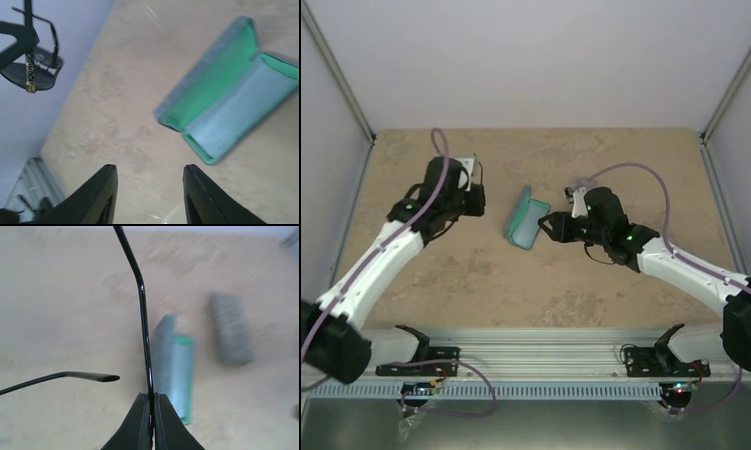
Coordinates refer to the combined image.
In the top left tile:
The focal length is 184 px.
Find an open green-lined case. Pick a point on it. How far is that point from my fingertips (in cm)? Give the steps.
Where the fingertips would meet: at (150, 174), depth ≈ 9.6 cm
Open green-lined case: at (224, 107), depth ≈ 26.7 cm
Ahead = object depth − fingertip depth = 26.7 − 9.6 = 17.1 cm
Right of the fingertips ≈ 10.9 cm
Down from the fingertips ≈ -3.8 cm
Total distance = √(ahead² + right² + down²) = √(17.1² + 10.9² + (-3.8)²) = 20.6 cm
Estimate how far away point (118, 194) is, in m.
0.333
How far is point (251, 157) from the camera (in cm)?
22.4
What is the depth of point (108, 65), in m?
0.516
